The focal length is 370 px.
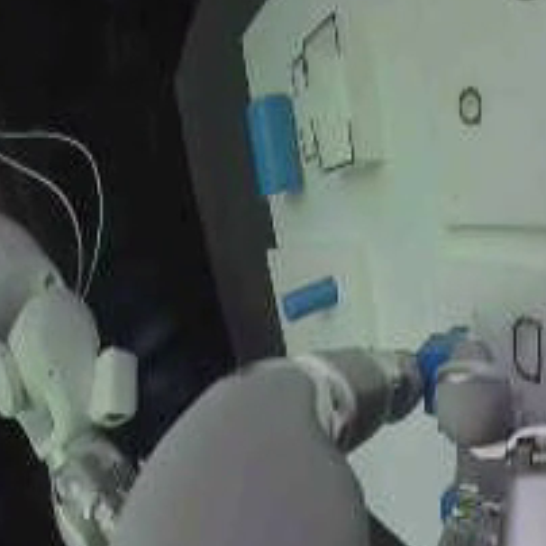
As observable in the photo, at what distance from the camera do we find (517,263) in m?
0.125

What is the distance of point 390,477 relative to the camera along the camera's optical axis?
255 mm

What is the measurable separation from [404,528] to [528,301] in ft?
0.704

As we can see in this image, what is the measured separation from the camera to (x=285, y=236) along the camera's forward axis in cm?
33.6

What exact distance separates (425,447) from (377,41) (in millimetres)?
197

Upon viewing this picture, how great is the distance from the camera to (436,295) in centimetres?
17.4

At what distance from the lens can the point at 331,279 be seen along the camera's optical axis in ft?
0.820

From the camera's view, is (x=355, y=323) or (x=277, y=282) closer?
(x=355, y=323)

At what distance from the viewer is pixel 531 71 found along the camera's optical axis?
10.5 cm

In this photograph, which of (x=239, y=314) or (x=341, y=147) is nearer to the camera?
(x=341, y=147)

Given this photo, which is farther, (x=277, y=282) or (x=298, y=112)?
(x=277, y=282)

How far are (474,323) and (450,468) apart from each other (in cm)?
8.9

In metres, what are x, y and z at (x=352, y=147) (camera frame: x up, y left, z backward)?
(0.054, -0.039, -0.191)

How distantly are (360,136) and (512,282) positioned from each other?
3.96 inches

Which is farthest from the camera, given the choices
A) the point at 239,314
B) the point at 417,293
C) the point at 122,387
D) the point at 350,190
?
the point at 239,314

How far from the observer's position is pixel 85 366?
0.305m

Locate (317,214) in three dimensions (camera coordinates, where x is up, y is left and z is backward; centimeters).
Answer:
(3.5, -3.2, -27.6)

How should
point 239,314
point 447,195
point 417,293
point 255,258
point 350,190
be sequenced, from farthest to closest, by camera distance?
point 239,314, point 255,258, point 350,190, point 417,293, point 447,195

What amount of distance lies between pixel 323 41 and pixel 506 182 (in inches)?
4.88

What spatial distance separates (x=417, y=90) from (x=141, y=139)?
25.29 inches

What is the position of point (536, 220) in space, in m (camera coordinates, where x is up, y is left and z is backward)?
(0.022, -0.093, -0.112)

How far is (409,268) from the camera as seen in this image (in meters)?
0.192

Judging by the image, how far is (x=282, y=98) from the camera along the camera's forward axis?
10.63 inches
